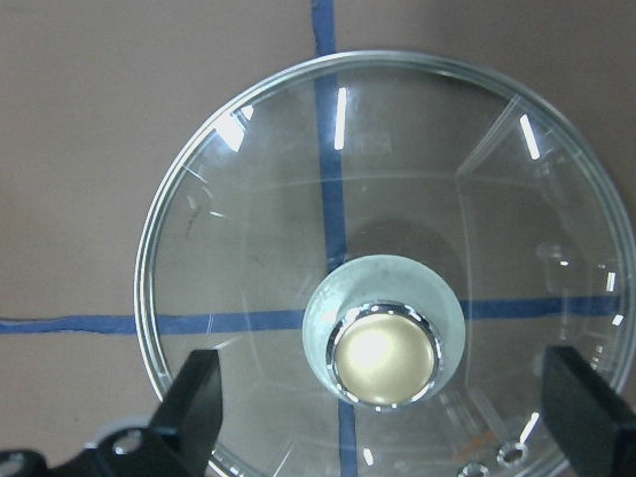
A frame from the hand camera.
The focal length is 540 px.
<question>How much farther from the viewer is the spot at (274, 209) than the spot at (342, 378), in cm? Round it. Use a full sentence.</question>
<answer>Depth-wise, the spot at (274, 209) exceeds the spot at (342, 378) by 6 cm.</answer>
<question>Give an estimate of the distance between the spot at (358, 164) and the spot at (323, 388). [cm] Round it. Use a full sentence.</question>
<answer>A string stretched from the spot at (358, 164) to the spot at (323, 388) would measure 11 cm.</answer>
<question>Straight-line distance, the spot at (342, 378) to the spot at (318, 39), in cm? Round it. Use a full sentence.</question>
<answer>The distance of the spot at (342, 378) from the spot at (318, 39) is about 15 cm.</answer>
<question>From where this photo was taken, how far away is the spot at (358, 164), in cm? Round it. Use a full sentence.</question>
<answer>The camera's distance to the spot at (358, 164) comes out to 25 cm.</answer>
<question>Quick one: depth of the spot at (399, 349), in cm? Round it. Use a full sentence.</question>
<answer>In camera coordinates, the spot at (399, 349) has a depth of 19 cm.</answer>
<question>So how far away from us is the spot at (323, 388) in this picture, in cm? Round it. Use a full sentence.</question>
<answer>From the lens, the spot at (323, 388) is about 27 cm away.</answer>
